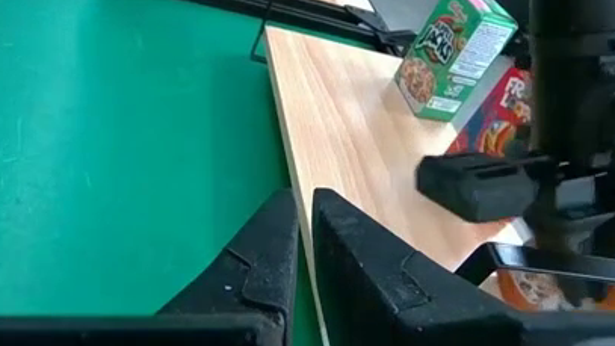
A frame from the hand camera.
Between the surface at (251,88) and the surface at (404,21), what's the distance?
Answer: Roughly 108.3 in in a straight line.
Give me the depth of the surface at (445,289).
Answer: The surface at (445,289) sits about 2.7 in away.
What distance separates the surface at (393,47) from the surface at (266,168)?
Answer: Approximately 13.0 in.
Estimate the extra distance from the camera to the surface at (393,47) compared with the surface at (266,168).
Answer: Depth difference is 9.4 in.
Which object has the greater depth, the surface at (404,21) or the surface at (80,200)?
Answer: It's the surface at (404,21).
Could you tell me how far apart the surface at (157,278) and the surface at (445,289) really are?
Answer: The distance is about 11.1 in.
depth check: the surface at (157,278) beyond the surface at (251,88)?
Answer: No
